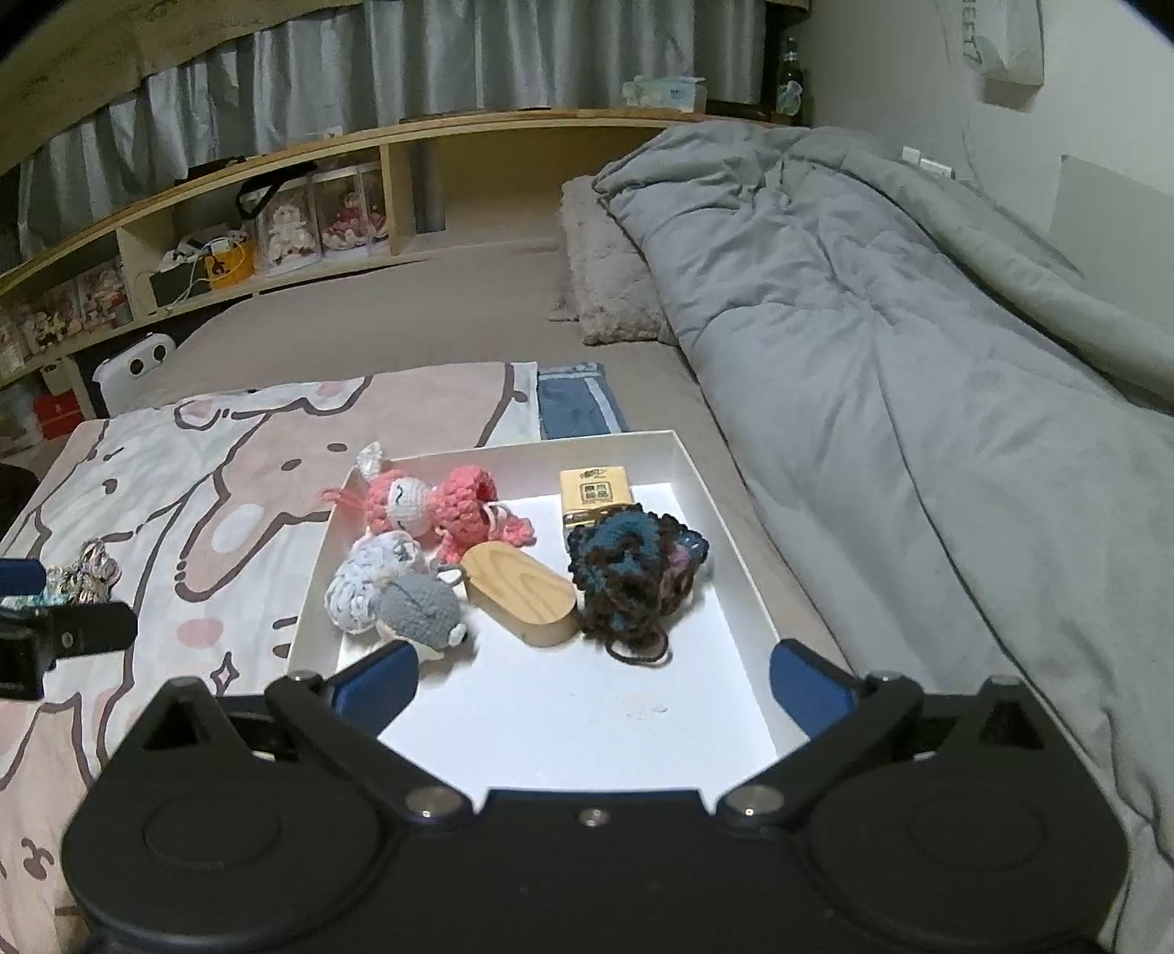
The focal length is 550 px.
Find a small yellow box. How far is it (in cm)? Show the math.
Location: (593, 492)
Edges: (561, 503), (631, 496)
Span in pixels = √((631 − 561)² + (503 − 496)²) = 70 px
Actual span ≈ 5.1 cm
Distance from the camera = focal length × actual span / span in pixels = 550 × 5.1 / 70 = 40.1 cm
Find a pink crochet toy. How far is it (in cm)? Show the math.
Location: (467, 514)
Edges: (466, 466), (485, 540)
Span in pixels = √((485 − 466)² + (540 − 466)²) = 76 px
Actual span ≈ 5.4 cm
Distance from the camera = focal length × actual span / span in pixels = 550 × 5.4 / 76 = 39.1 cm
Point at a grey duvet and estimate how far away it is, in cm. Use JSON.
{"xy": [915, 382], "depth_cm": 36.5}
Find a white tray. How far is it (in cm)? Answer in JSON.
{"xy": [507, 713], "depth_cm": 28.7}
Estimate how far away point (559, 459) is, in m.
0.427
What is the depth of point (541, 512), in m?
0.424
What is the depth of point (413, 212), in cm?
109.6
